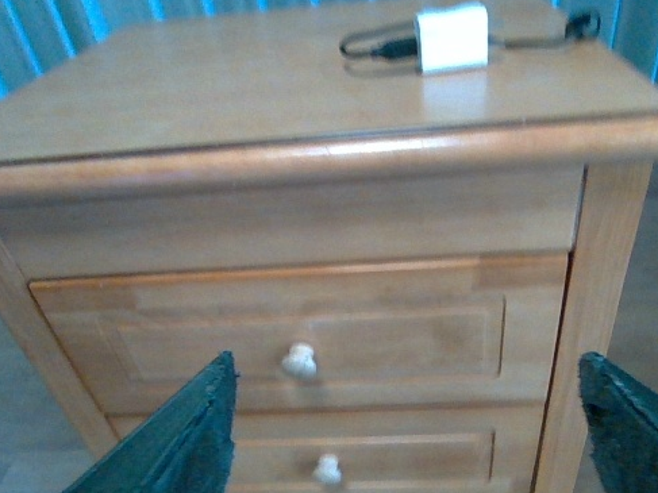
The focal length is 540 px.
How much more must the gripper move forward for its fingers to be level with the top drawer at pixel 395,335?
0.23 m.
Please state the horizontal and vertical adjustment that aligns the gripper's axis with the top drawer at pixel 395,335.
0.02 m right, 0.18 m down.
